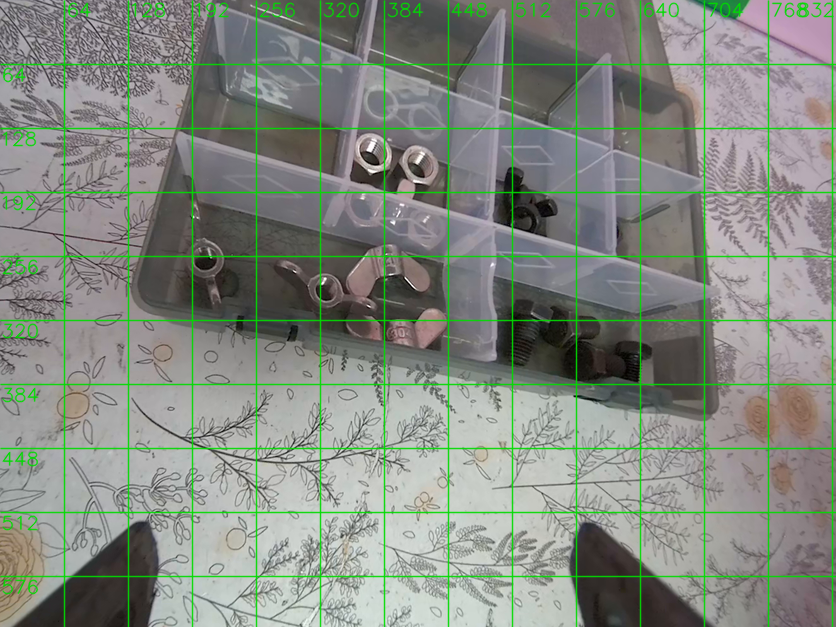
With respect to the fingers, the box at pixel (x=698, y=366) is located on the right.
